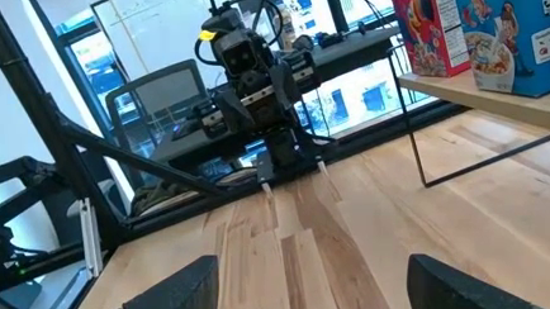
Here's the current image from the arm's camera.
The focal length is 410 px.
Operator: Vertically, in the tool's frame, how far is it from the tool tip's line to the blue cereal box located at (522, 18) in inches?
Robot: 2.8 up
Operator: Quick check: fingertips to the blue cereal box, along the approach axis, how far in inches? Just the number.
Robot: 6.6
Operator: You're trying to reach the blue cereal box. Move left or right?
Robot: right
